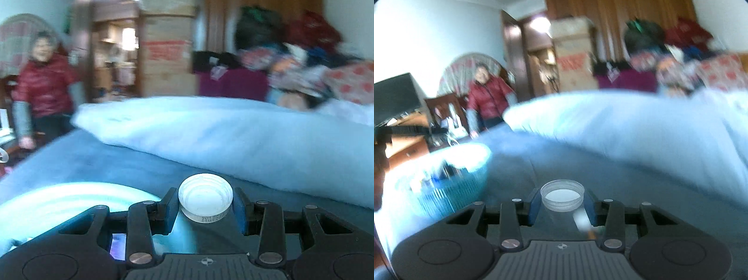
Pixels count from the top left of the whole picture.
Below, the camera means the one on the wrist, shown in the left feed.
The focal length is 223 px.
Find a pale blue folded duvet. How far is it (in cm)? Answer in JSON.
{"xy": [261, 138], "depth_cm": 66.9}
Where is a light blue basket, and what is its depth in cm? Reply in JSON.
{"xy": [39, 203], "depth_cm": 33.9}
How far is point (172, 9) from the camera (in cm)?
158.4
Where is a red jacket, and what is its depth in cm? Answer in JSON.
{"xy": [42, 86], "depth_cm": 126.3}
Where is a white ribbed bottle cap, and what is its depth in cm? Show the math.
Location: (205, 197)
Opposite edges: (205, 173), (205, 223)
Apparent size = 223 − 173 = 50 px
Actual size ≈ 3.3 cm
Depth = focal length × actual size ÷ apparent size = 223 × 3.3 ÷ 50 = 14.7 cm
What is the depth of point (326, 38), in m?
1.54
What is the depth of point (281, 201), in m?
0.59
